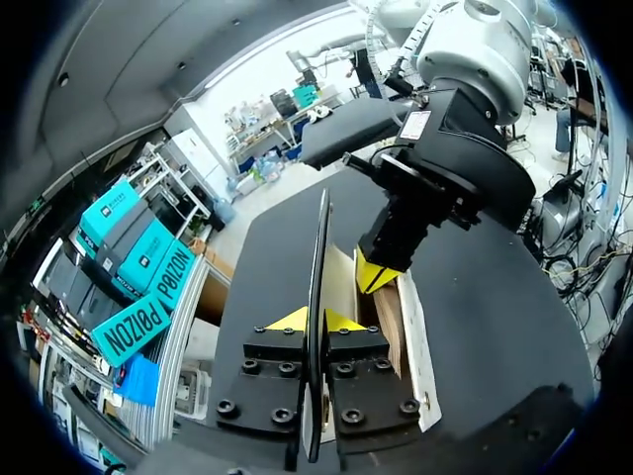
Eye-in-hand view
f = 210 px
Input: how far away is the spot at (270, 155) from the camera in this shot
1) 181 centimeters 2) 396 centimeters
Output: 2
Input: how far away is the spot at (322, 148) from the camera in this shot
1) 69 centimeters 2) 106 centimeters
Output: 2
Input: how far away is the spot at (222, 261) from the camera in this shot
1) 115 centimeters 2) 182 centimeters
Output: 1
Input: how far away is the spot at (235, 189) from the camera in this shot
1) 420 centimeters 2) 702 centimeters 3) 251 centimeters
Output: 1
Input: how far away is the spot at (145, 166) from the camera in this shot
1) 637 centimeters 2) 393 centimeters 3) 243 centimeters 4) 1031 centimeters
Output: 3
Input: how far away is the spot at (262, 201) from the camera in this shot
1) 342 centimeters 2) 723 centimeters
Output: 1
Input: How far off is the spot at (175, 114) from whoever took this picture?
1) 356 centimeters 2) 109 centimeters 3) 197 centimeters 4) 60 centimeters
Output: 1
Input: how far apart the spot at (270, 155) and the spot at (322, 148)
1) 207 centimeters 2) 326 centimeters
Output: 2
